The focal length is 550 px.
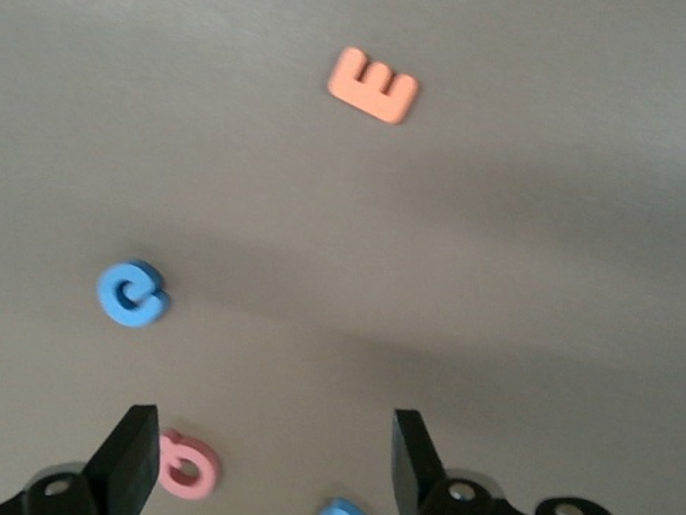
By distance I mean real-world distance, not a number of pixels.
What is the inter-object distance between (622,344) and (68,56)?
0.912ft

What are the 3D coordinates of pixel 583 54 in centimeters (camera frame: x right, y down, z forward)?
(9.3, -7.9, 21.5)

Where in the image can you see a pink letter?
[189, 466]

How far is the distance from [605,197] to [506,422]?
0.11 m

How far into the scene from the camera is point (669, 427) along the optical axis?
253 millimetres

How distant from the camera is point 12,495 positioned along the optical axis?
318 millimetres

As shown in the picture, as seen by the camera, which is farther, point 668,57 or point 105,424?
point 105,424

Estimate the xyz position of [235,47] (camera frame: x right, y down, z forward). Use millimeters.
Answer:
(-46, -90, 230)

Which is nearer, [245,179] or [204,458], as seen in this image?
[245,179]

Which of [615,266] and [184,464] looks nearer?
[615,266]

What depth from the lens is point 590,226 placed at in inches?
9.16

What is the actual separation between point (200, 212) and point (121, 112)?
58mm

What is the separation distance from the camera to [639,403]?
251 mm

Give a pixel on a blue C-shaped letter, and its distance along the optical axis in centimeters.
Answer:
(135, 294), 26.1 centimeters

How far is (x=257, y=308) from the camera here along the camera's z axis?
0.26 m

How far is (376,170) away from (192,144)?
84 mm

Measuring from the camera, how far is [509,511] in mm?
117

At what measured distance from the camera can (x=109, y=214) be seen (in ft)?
0.85

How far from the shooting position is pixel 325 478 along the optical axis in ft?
0.93
